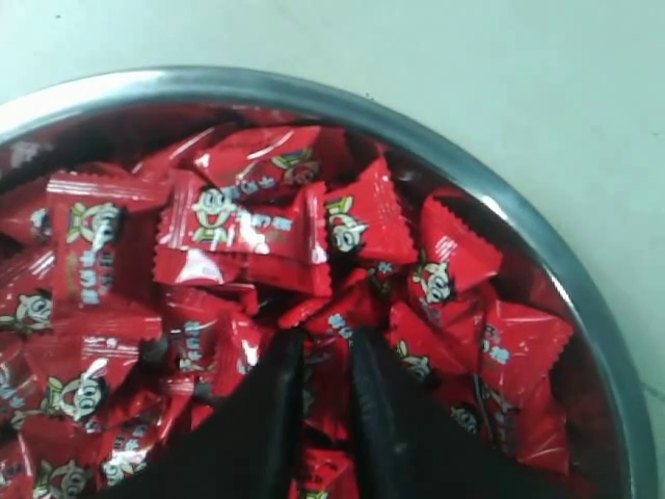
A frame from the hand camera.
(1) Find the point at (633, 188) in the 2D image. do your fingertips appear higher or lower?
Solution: lower
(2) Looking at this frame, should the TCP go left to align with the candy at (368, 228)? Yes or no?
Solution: no
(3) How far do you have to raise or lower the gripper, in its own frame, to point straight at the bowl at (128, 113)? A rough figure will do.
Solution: 5 centimeters up
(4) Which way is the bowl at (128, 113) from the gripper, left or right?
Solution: left
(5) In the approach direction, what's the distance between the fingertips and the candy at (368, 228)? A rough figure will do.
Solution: ~2 centimeters
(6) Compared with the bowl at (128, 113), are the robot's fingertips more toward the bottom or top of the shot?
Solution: bottom
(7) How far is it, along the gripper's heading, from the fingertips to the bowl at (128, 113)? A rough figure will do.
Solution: ~3 centimeters
